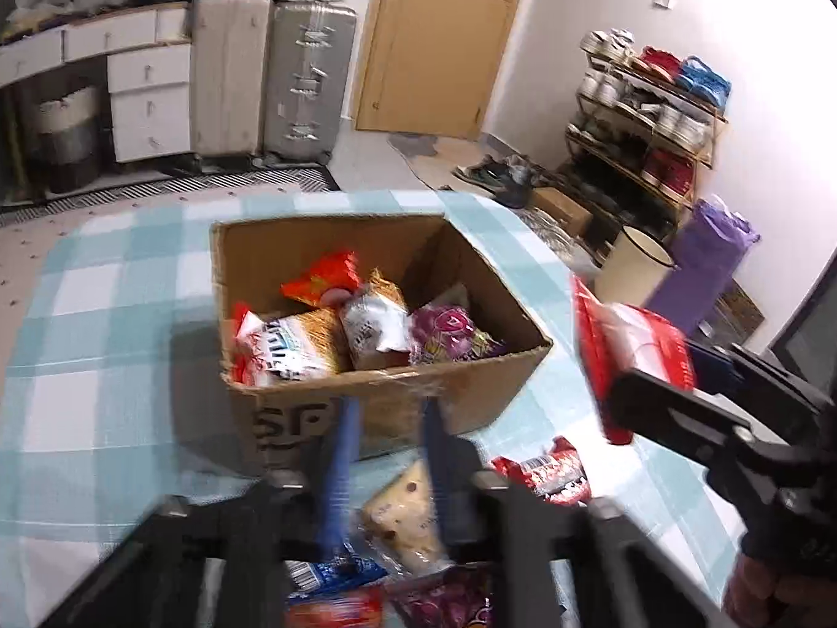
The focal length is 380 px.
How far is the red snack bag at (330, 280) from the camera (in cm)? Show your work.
Actual size ≈ 5.4 cm
Opposite edges: (301, 301), (356, 263)
Size in pixels = √((356 − 301)² + (301 − 263)²) = 67 px
Distance from the camera = focal length × actual size / size in pixels = 380 × 5.4 / 67 = 30.6 cm
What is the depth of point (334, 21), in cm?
114.9
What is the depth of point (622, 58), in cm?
110.9
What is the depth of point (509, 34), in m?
1.881
